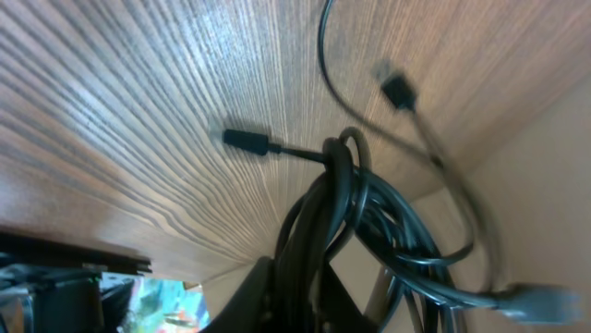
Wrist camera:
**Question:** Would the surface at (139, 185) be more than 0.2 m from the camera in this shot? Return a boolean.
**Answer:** true

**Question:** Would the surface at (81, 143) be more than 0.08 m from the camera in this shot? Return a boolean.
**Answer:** true

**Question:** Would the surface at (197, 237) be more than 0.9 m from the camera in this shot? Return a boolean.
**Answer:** false

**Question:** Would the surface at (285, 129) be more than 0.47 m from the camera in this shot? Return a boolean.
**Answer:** false

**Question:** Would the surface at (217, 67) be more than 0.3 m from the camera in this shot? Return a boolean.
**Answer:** false

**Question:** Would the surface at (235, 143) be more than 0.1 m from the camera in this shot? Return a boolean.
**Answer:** true

